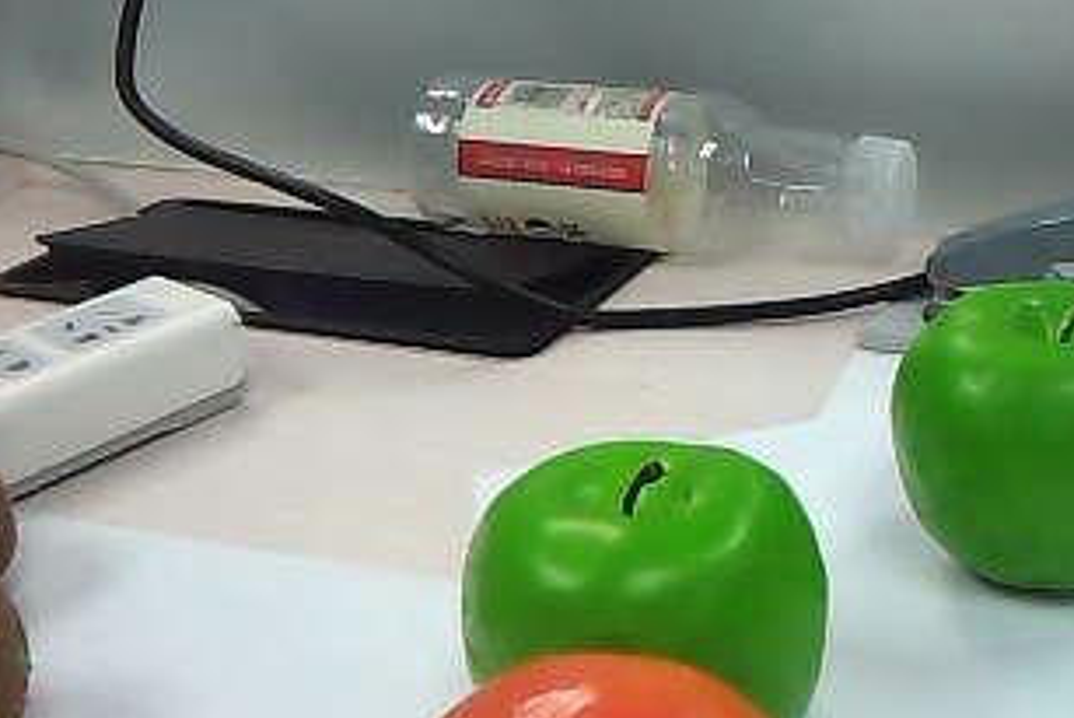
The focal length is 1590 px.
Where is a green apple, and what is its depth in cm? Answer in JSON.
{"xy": [1051, 397], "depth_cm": 37.7}
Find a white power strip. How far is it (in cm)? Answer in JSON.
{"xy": [57, 394], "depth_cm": 50.0}
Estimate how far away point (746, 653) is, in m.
0.320
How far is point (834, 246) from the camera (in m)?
0.628
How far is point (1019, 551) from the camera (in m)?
0.393
